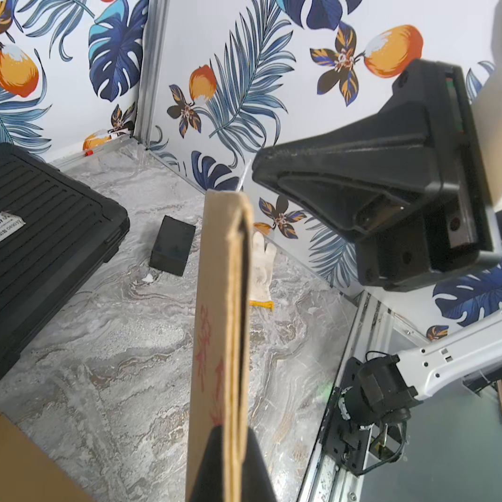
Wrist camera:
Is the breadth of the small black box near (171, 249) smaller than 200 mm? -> yes
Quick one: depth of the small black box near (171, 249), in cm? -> Around 62.3 cm.
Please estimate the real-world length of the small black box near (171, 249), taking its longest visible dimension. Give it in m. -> 0.112 m or so.
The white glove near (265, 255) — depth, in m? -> It's about 0.753 m away.
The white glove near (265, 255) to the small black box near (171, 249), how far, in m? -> It comes to 0.236 m.
